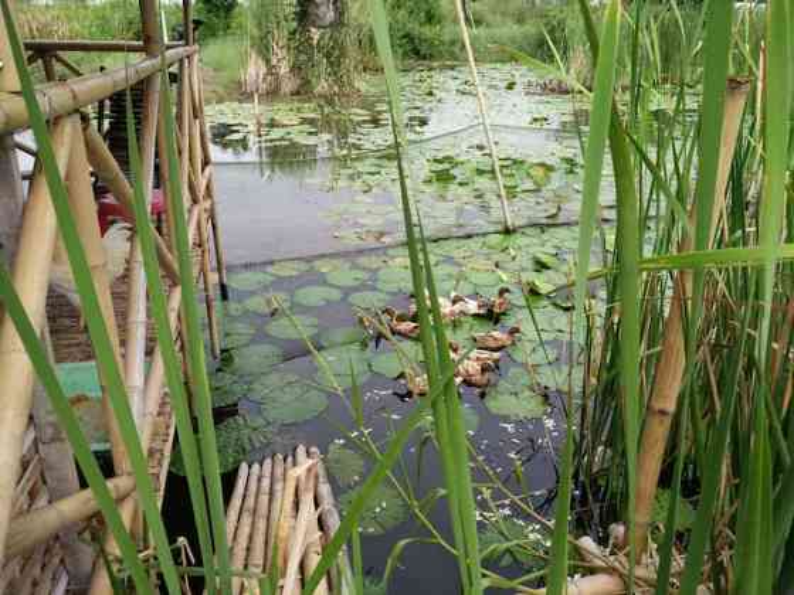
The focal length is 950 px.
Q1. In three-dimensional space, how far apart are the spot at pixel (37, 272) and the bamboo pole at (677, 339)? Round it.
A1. Around 2.3 meters, point to point.

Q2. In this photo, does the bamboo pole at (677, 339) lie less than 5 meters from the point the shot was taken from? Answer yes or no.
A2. yes

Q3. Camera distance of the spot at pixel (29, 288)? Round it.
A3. It's about 3.4 meters away.

